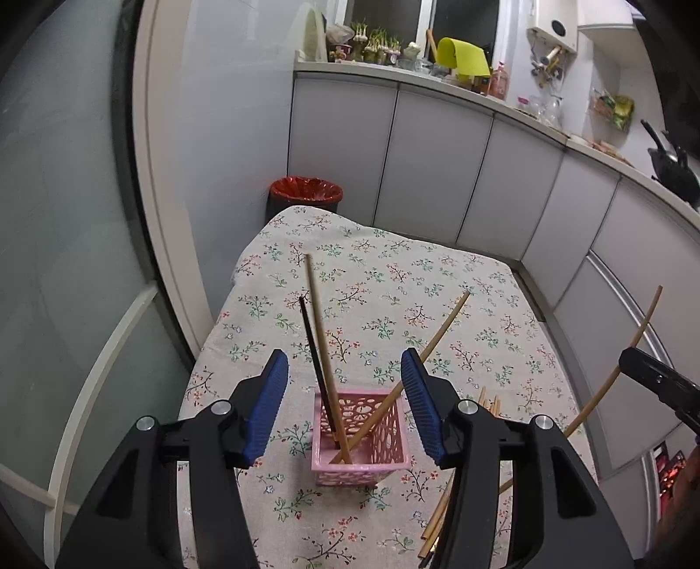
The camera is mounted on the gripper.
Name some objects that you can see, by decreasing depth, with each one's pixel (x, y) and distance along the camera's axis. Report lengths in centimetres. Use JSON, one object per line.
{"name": "glass jar", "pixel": [422, 66], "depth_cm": 111.9}
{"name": "red trash can", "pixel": [284, 193], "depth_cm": 92.8}
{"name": "pink plastic basket", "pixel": [383, 451], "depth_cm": 22.8}

